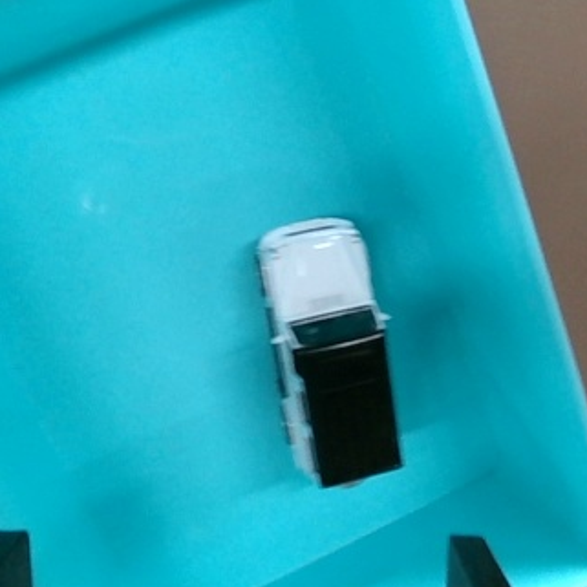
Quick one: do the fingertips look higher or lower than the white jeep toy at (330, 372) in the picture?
In the picture, the fingertips appear lower than the white jeep toy at (330, 372).
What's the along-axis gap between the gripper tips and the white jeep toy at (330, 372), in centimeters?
17.0 cm ahead.
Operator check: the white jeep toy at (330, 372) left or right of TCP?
Right for the white jeep toy at (330, 372).
